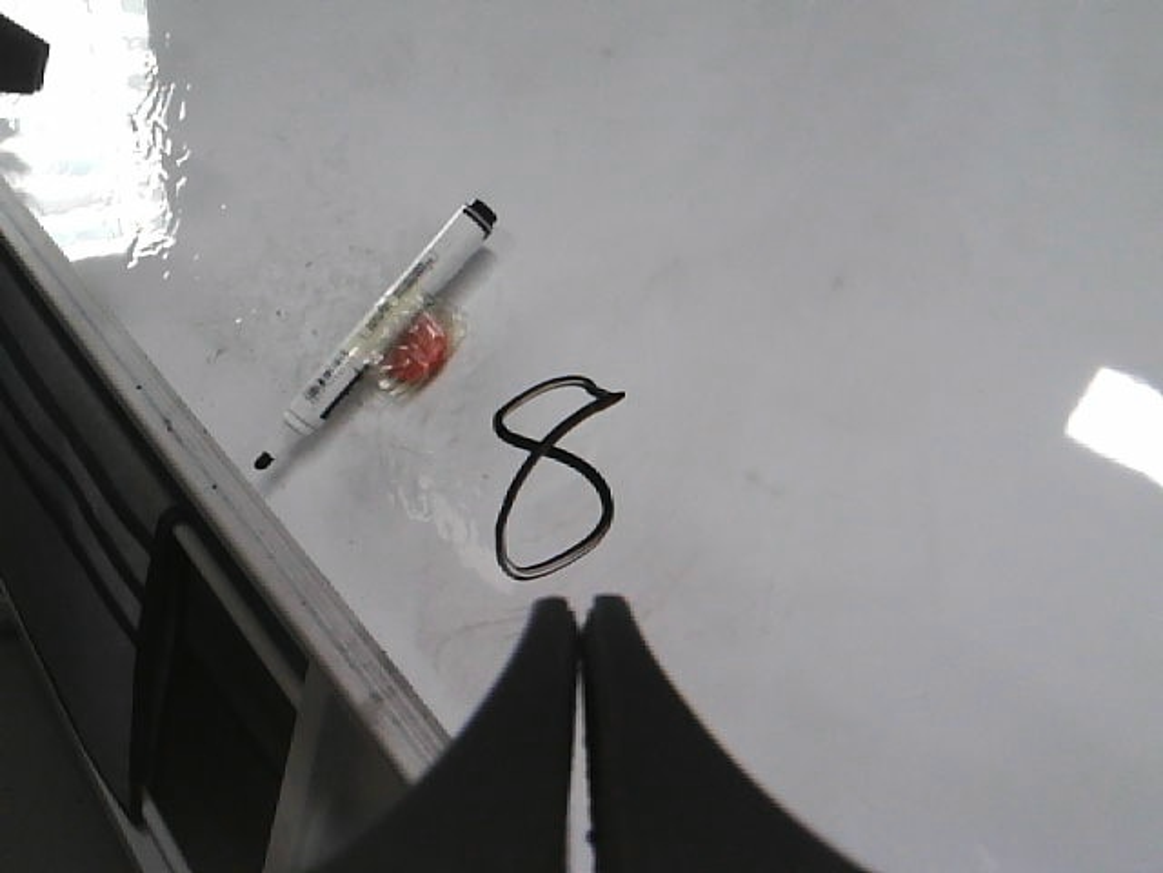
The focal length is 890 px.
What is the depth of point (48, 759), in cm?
103.8
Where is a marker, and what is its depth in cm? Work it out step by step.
Position in the image: (462, 235)
Edge pixels: (258, 469), (487, 205)
Apparent size = √((487 - 258)² + (469 - 205)²) = 349 px
Actual size ≈ 14.6 cm
Depth = focal length · actual size / apparent size = 890 · 14.6 / 349 = 37.2 cm
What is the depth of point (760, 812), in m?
0.07
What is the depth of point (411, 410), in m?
0.36
